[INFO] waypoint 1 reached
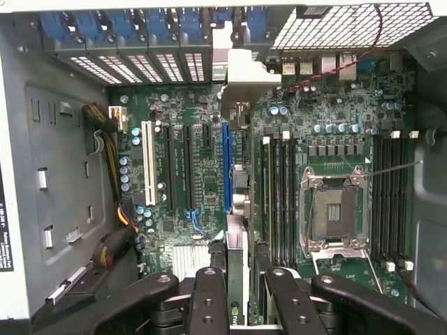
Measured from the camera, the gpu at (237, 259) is 13 cm away.
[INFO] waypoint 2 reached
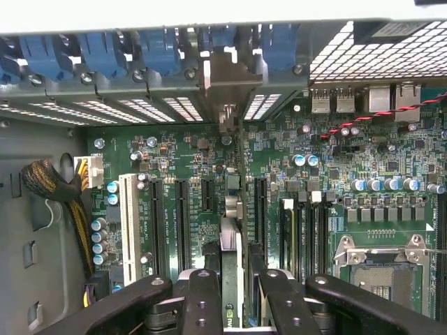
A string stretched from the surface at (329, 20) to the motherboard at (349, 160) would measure 17 cm.
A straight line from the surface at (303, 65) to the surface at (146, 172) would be 15 cm long.
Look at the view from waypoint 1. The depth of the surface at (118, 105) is 29 cm.
